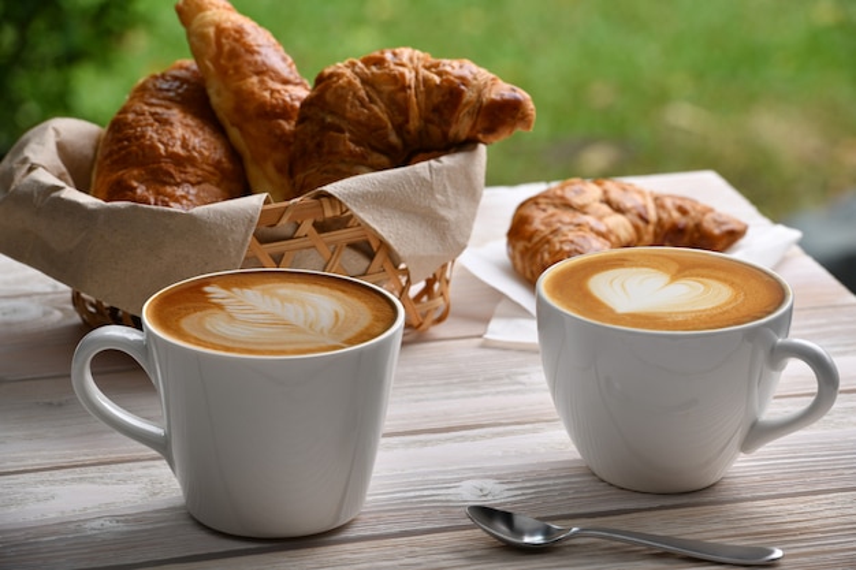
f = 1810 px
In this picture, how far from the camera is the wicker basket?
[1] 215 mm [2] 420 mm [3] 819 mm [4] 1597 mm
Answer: [3]
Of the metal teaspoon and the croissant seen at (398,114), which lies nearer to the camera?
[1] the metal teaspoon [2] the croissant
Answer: [1]
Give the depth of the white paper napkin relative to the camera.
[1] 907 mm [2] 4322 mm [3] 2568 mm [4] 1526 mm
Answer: [1]
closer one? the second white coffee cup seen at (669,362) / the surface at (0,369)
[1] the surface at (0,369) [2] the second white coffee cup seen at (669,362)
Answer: [2]
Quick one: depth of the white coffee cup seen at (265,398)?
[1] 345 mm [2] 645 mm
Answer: [2]
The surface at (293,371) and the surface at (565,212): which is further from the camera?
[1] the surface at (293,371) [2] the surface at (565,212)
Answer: [2]
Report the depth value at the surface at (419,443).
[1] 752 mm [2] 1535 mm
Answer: [1]
